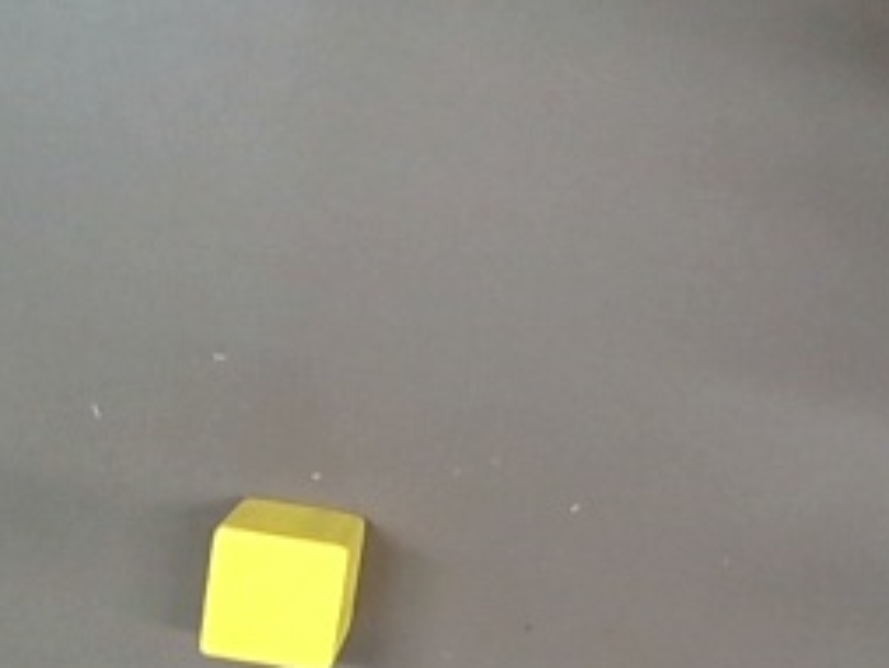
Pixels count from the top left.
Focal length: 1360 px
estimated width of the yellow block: 5.5 cm
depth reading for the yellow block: 49.4 cm
